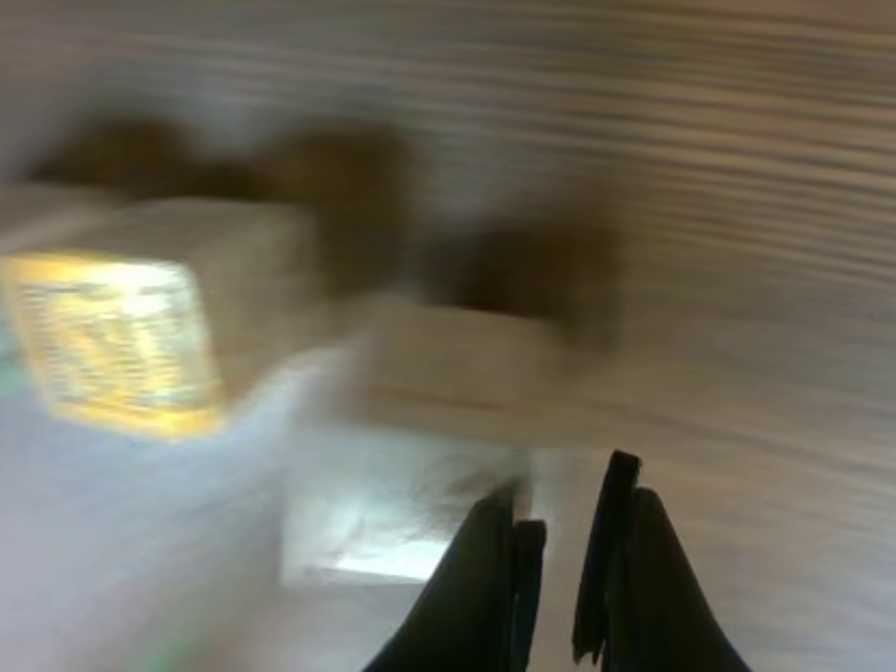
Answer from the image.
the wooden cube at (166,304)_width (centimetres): 5
